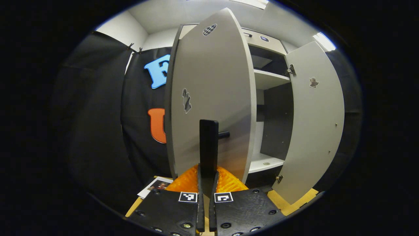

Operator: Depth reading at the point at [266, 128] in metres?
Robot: 0.587 metres
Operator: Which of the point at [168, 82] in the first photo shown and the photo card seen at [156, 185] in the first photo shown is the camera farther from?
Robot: the photo card seen at [156, 185] in the first photo shown
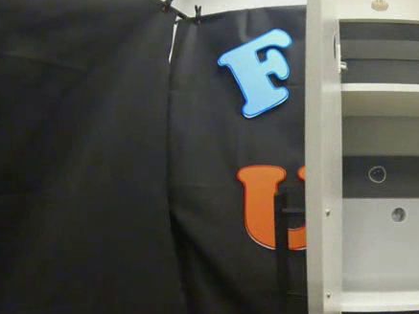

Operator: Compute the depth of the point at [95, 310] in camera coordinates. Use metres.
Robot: 0.703 metres
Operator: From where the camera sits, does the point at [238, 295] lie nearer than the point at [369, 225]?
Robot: no
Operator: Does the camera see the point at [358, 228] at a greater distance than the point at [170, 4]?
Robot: no
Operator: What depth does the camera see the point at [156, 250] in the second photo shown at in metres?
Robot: 0.927 metres
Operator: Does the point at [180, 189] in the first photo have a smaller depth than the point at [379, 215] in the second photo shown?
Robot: yes
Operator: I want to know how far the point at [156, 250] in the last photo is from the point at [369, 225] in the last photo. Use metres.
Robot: 0.643 metres
